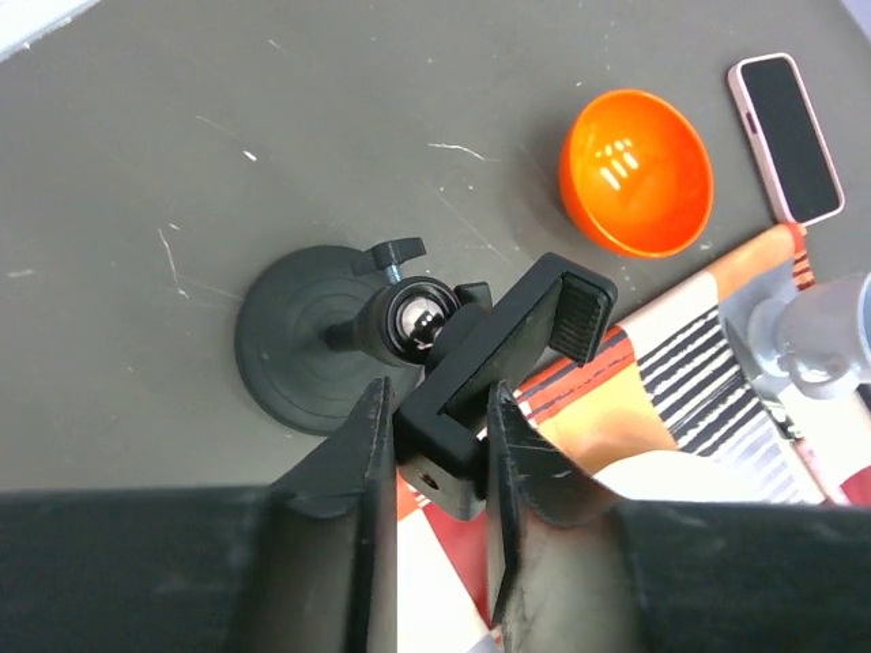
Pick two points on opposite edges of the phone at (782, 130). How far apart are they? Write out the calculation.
Physical size ≈ 15.2 cm
Edge pixels: (757, 58), (815, 222)
Apparent size = √((815 − 757)² + (222 − 58)²) = 174 px
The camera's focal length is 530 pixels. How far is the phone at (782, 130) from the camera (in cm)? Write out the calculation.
Depth = focal length × physical size ÷ apparent size = 530 × 15.2 ÷ 174 = 46.3 cm
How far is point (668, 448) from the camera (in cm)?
38.6
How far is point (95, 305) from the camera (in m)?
0.29
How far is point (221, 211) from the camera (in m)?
0.31
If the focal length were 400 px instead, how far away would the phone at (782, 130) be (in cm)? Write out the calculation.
Depth = focal length × physical size ÷ apparent size = 400 × 15.2 ÷ 174 = 34.9 cm
